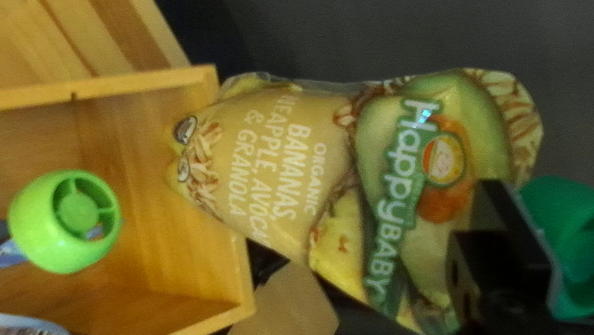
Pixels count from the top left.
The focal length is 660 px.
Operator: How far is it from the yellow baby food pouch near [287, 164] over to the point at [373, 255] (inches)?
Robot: 1.7
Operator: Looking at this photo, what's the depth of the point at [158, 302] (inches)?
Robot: 13.7
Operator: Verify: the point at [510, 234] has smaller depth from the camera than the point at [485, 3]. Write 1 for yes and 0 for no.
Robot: 1
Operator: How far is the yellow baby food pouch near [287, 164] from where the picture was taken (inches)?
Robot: 8.2
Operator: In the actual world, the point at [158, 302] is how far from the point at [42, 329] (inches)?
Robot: 2.9
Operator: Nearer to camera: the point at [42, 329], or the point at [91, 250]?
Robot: point at [91, 250]
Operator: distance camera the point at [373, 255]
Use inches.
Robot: 7.4
